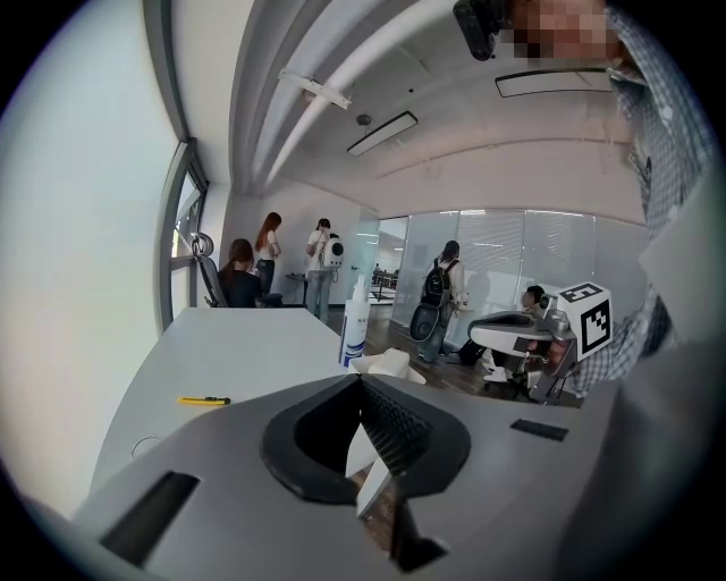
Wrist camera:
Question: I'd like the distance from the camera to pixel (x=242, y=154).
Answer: about 127.4 centimeters

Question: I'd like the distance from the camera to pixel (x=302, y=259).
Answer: about 323.5 centimeters

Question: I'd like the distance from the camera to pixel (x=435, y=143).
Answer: about 243.6 centimeters

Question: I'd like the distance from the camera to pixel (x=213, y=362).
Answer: about 32.3 centimeters

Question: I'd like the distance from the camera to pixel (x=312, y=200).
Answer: about 315.6 centimeters

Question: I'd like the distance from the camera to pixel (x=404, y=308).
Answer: about 370.6 centimeters

